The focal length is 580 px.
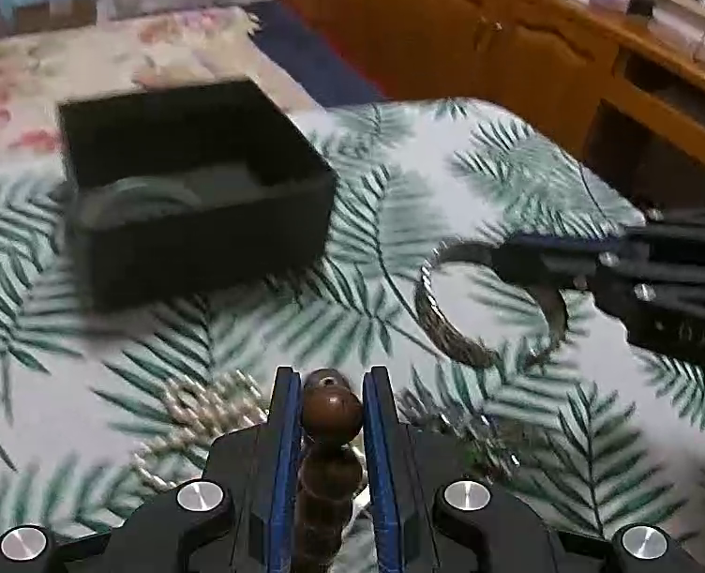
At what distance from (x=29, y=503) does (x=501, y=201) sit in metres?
0.350

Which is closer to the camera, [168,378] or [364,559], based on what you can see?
[364,559]

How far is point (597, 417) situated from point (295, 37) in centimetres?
129.0

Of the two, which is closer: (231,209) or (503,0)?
(231,209)

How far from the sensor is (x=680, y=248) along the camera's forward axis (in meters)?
0.205

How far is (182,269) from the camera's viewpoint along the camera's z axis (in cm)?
26.9

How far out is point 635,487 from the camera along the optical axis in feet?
0.799

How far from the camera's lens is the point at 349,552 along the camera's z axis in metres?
0.205

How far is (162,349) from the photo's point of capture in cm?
25.8

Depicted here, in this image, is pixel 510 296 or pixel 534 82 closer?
pixel 510 296

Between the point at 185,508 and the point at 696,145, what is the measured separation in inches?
52.66

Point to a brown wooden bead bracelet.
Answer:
[325, 476]

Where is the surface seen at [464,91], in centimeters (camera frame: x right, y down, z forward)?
(33.4, -56.9, 161.0)

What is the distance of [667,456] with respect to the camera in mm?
259

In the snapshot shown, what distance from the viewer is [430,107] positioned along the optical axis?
0.490 meters

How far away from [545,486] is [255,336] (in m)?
0.153

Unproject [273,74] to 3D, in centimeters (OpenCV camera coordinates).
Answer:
(-17.0, -45.6, 117.9)

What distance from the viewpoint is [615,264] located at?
0.188m
